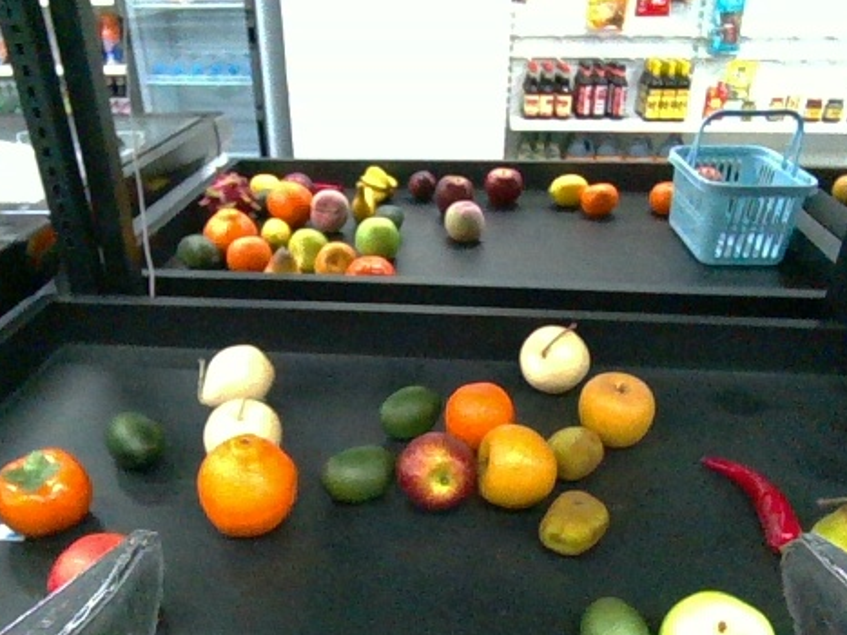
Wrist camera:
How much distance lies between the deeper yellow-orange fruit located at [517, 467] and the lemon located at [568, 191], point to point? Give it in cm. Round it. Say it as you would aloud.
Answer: one hundred twenty-eight centimetres
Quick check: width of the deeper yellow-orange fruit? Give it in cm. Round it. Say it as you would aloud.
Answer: eight centimetres
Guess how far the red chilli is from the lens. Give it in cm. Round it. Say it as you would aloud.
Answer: seventy-five centimetres
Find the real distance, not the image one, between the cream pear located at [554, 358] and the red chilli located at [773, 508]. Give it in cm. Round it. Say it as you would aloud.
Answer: thirty-four centimetres
